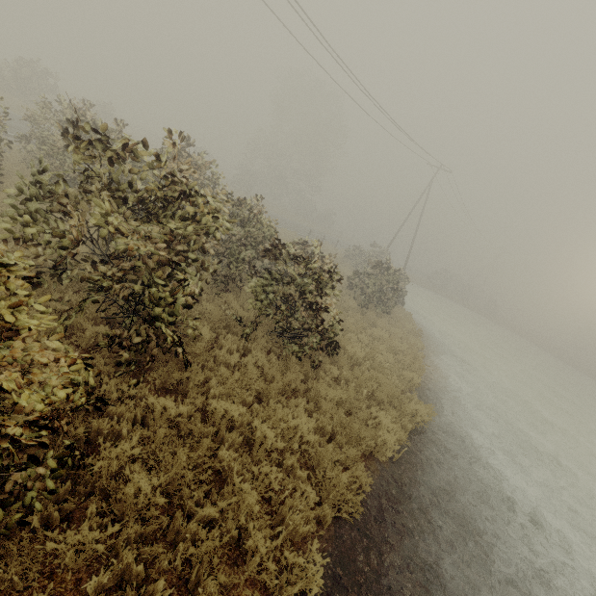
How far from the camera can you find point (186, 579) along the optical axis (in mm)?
3346

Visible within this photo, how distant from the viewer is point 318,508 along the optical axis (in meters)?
4.62

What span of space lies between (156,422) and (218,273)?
21.8ft

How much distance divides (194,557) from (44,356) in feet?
8.79

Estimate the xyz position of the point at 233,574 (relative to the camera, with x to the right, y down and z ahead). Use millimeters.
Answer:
(-755, 3240, 3579)

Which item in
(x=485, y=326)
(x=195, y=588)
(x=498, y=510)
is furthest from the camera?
(x=485, y=326)

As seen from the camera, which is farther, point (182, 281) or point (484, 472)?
point (484, 472)

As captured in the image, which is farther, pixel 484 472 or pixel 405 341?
pixel 405 341

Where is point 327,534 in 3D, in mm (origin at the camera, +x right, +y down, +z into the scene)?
(445, 3527, 4544)

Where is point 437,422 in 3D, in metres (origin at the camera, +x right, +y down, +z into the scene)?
(4.32, 3.84, 9.46)

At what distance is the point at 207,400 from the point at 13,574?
306 centimetres

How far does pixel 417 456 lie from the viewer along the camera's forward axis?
734 cm

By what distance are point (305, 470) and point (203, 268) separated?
4.10 m

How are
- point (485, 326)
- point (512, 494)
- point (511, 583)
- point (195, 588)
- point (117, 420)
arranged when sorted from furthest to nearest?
1. point (485, 326)
2. point (512, 494)
3. point (511, 583)
4. point (117, 420)
5. point (195, 588)

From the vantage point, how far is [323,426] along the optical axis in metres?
6.28

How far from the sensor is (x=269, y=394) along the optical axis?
20.9ft

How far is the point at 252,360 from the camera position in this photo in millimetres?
7067

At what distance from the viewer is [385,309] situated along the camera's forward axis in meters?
16.3

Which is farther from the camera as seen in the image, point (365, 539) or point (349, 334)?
point (349, 334)

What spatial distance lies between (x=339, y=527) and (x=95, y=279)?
16.9 feet
